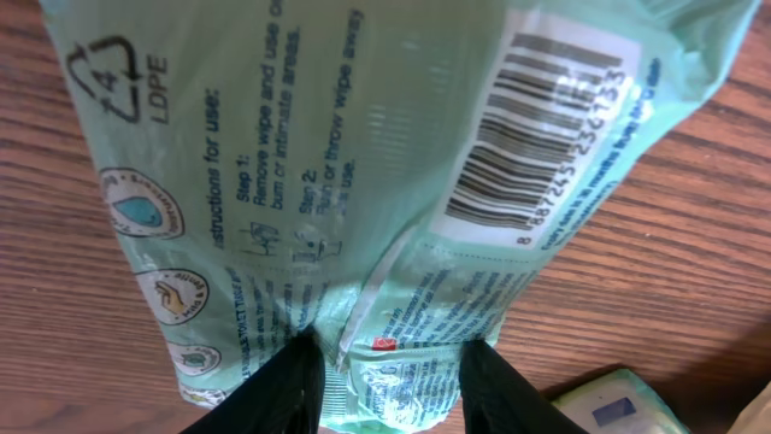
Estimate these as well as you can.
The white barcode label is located 7 centimeters from the end effector's fingertips.
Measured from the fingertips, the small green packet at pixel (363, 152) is 6 centimeters away.
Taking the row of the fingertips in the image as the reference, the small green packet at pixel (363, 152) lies above it.
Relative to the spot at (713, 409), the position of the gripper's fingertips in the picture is higher.
